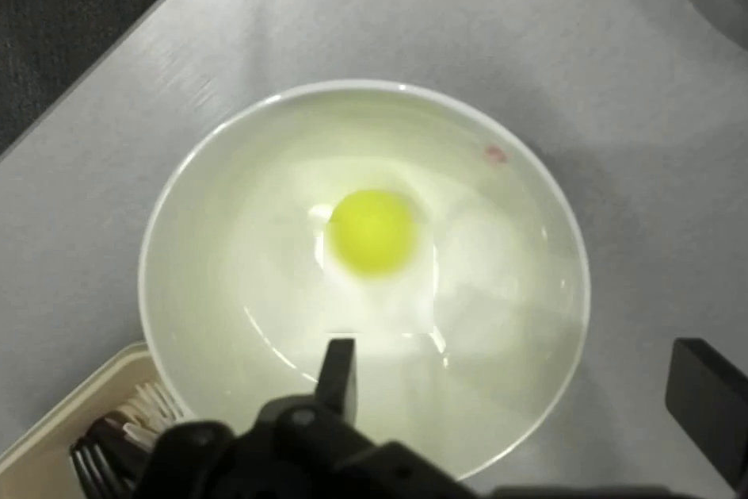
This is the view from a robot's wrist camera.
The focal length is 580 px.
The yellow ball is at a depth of 0.25 meters.
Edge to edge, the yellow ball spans 0.04 meters.
